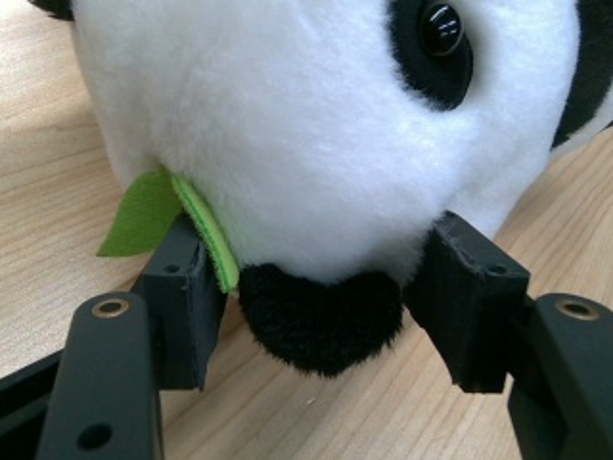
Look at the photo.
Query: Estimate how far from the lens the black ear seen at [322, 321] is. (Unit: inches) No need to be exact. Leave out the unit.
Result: 4
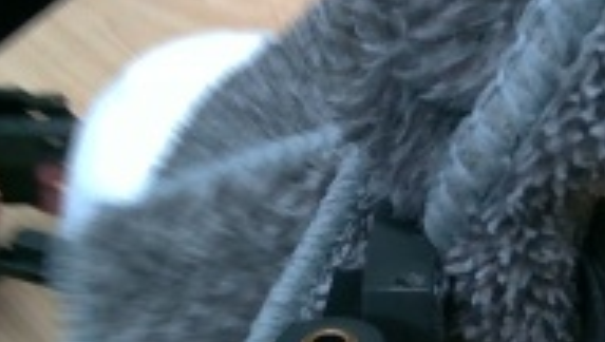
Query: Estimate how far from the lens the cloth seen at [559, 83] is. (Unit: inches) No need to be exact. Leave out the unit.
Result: 3
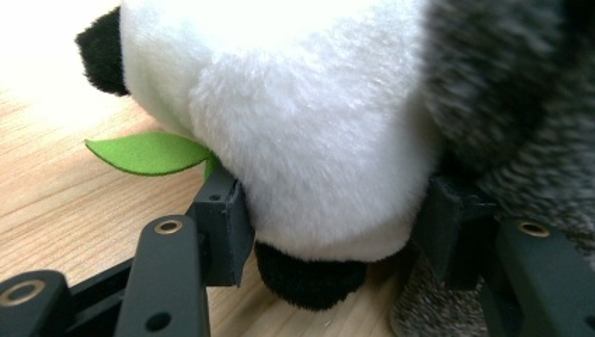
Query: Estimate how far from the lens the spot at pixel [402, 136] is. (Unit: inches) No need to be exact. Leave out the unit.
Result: 3
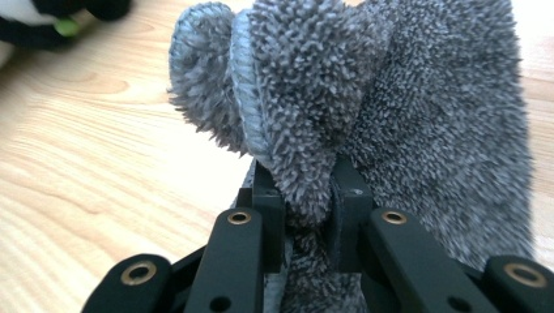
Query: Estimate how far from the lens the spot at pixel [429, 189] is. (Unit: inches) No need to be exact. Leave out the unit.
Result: 4
